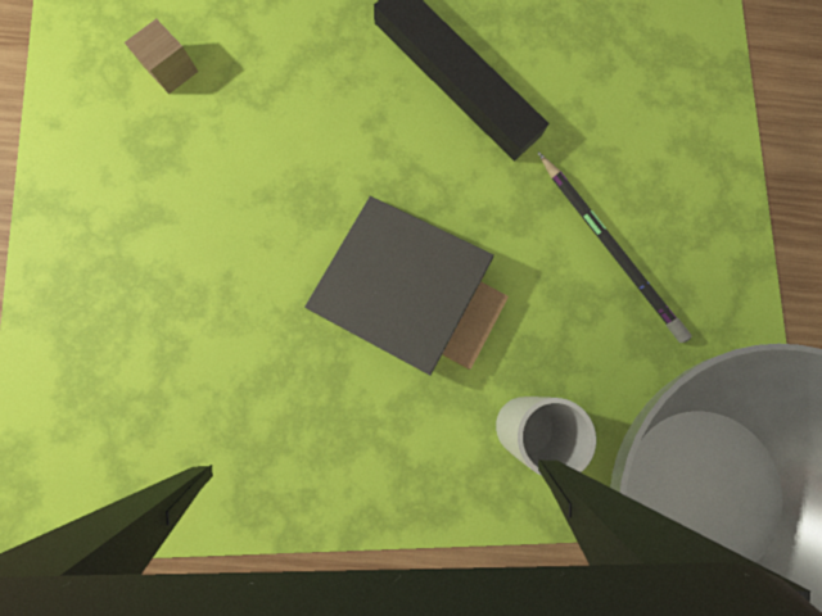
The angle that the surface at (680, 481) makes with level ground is 0°.
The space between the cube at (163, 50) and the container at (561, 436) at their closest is 26.1 centimetres.
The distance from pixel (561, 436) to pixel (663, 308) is 9.4 centimetres.
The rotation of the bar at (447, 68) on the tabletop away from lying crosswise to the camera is 46°.
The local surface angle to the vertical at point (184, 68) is 0°.
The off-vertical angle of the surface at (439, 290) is 81°.
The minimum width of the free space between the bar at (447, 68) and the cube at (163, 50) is 10.9 centimetres.
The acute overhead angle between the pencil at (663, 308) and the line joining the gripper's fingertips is 55°.
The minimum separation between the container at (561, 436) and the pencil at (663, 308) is 8.2 centimetres.
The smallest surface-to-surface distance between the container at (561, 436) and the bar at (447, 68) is 13.6 centimetres.
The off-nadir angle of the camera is 9°.
